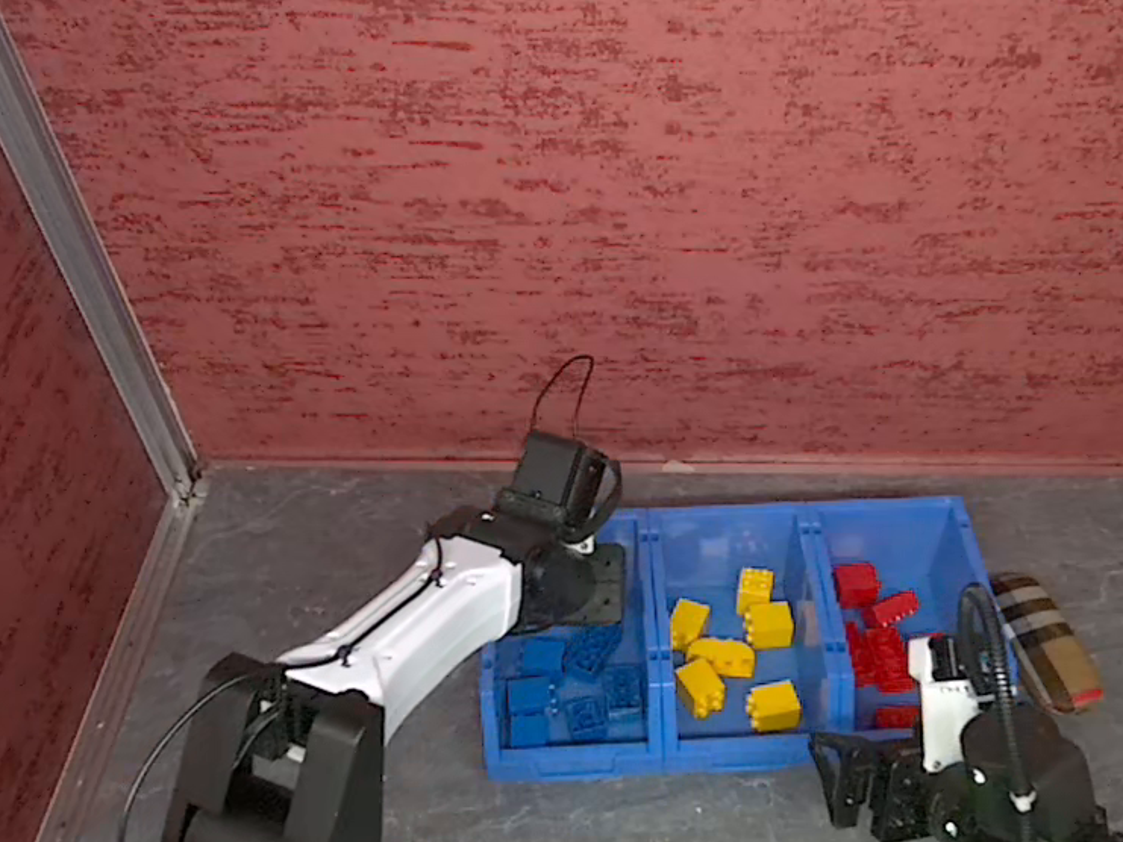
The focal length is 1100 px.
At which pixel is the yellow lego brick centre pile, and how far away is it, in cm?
(767, 624), 106.5 cm
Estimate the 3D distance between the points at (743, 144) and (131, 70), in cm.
52.1
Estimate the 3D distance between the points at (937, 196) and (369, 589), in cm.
67.6
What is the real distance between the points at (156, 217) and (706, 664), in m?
0.67
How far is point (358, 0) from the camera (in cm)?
86.7
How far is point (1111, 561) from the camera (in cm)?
116.2
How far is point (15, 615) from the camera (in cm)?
98.3
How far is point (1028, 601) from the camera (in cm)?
108.2
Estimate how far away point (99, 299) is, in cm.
107.1
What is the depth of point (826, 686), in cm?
95.0
